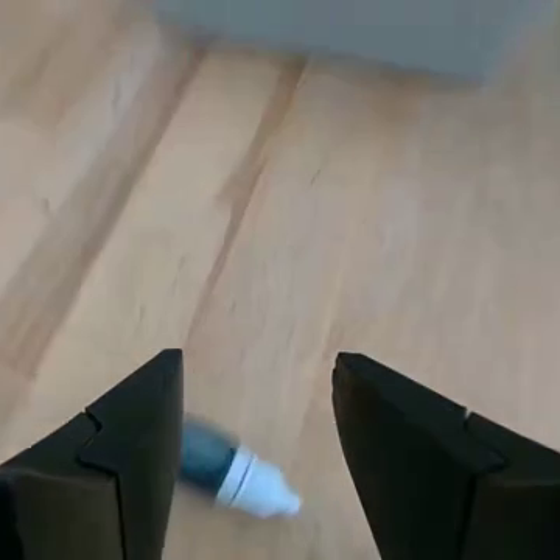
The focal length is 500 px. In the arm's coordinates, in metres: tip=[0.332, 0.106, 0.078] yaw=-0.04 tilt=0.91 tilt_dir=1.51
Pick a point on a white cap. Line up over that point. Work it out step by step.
White cap: pixel (235, 470)
Where the gripper would land: (234, 441)
Offset right in the image ≈ -0.001 m
Offset up in the image ≈ -0.009 m
Image right, in the arm's axes = (cos(yaw), sin(yaw)) = (cos(-0.04), sin(-0.04)) = (0.999, -0.040)
Image up, in the arm's axes = (-sin(yaw), cos(yaw)) = (0.040, 0.999)
Move = offset right * image right + offset up * image up = -0.001 * (0.999, -0.040) + (-0.009) * (0.040, 0.999) = (-0.001, -0.009) m
New position = tip + move = (0.332, 0.106) + (-0.001, -0.009) = (0.331, 0.097) m
Distance to move = sqrt((-0.001)^2 + (-0.009)^2) = 0.009 m
Lined up already (within 0.02 m)? 0.009 < 0.02, so yes
